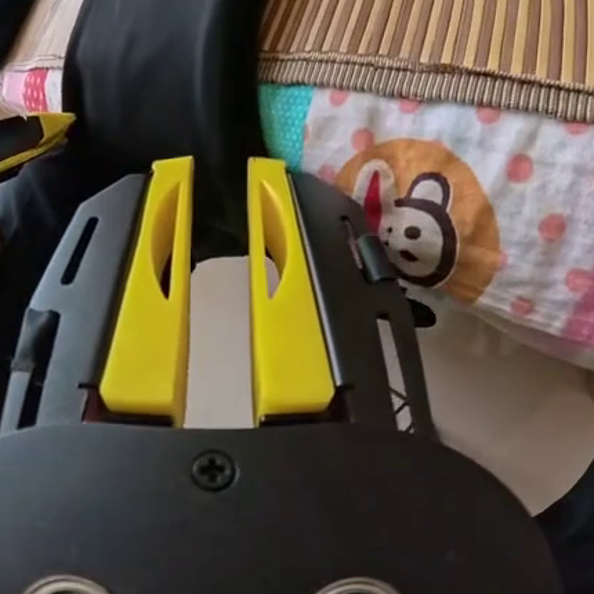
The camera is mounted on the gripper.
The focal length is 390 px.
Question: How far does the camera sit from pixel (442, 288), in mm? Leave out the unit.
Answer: 143

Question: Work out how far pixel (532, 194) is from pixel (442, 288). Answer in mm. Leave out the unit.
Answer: 48

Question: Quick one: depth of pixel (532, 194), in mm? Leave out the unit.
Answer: 108

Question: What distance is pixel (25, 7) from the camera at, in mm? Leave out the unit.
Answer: 425

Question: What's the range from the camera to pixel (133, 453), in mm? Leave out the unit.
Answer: 54

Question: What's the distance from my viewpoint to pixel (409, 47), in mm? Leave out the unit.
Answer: 118

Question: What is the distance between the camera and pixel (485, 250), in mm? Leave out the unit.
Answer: 125

